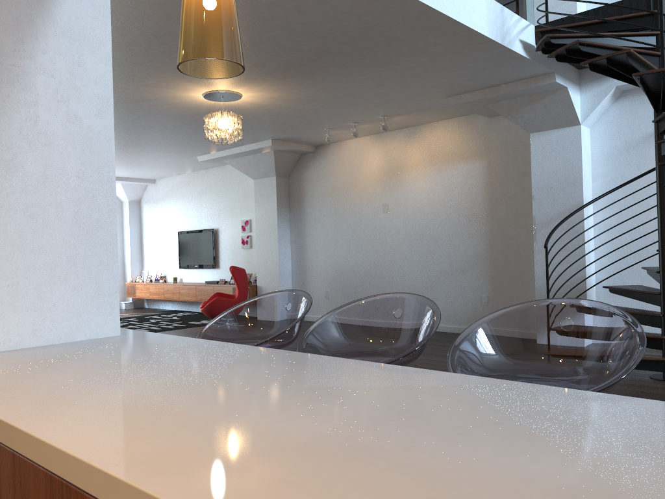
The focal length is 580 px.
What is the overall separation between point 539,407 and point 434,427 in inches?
10.0

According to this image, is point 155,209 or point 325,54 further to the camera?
point 155,209

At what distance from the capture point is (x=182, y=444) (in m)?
1.00

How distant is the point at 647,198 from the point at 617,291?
1018mm

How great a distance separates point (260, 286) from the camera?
34.2 ft

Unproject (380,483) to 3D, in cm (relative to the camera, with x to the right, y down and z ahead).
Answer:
(7, 32, 80)

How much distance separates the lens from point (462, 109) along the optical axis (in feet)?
23.5

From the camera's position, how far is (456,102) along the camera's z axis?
6868 millimetres

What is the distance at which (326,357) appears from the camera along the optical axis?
1777 millimetres

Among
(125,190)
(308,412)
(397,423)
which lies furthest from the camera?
(125,190)

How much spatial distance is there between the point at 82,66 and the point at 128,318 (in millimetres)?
9656

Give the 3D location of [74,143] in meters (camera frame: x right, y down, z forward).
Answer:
(-1.04, -0.43, 2.32)

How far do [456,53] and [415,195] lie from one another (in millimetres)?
3277

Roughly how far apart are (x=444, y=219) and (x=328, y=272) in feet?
7.84

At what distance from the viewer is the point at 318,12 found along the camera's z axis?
4333 millimetres

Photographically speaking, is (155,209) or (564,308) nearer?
(564,308)

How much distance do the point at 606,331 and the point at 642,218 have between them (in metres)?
5.50

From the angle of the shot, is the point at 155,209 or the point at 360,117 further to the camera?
the point at 155,209

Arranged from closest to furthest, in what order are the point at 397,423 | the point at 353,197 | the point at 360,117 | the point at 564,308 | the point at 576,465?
the point at 576,465
the point at 397,423
the point at 564,308
the point at 360,117
the point at 353,197

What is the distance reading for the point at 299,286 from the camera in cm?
1017

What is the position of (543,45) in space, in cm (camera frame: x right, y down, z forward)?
(188, -181, 512)

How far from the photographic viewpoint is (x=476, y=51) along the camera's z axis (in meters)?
5.31

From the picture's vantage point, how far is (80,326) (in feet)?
7.60
